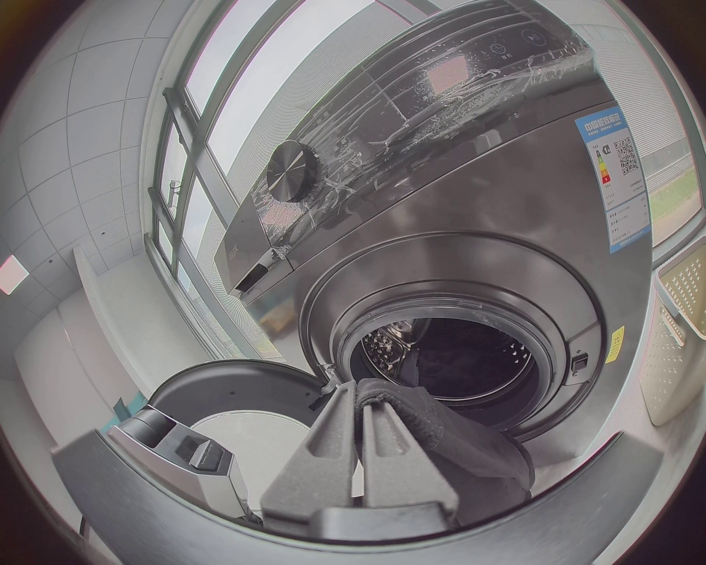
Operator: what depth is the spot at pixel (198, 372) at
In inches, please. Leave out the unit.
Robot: 9.4
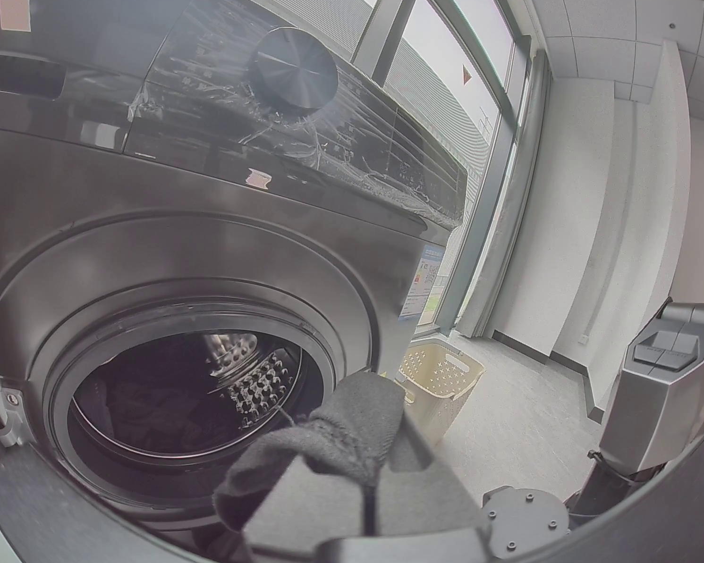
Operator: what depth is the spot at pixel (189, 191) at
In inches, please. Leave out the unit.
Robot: 4.8
